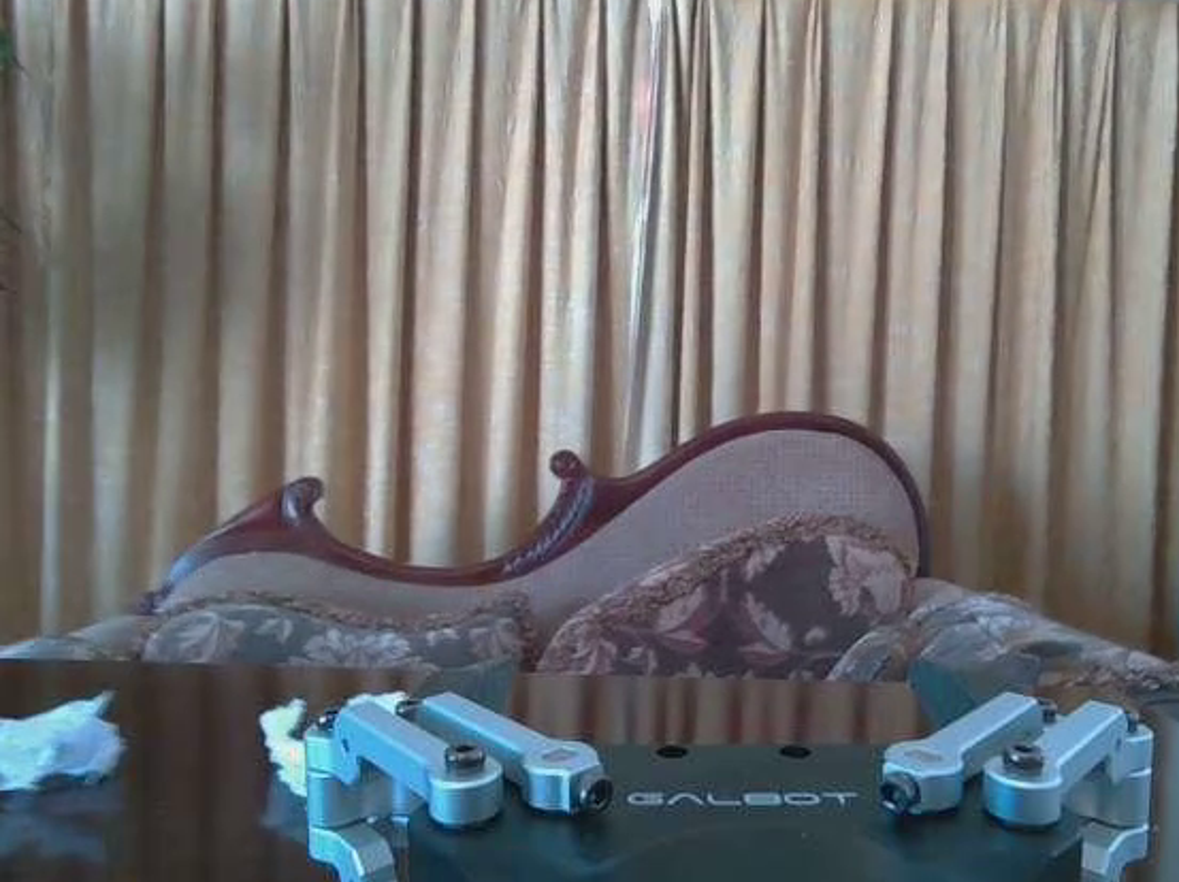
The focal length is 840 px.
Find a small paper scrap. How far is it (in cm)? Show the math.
Location: (58, 742)
Opposite edges: (49, 709), (64, 776)
Apparent span = sqrt((64 - 49)**2 + (776 - 709)**2) = 69 px
Physical span ~ 3.3 cm
Depth = focal length * physical span / apparent span = 840 * 3.3 / 69 = 40.2 cm
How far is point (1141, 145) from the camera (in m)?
2.461
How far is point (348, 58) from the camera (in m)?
2.271
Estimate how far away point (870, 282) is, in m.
2.425
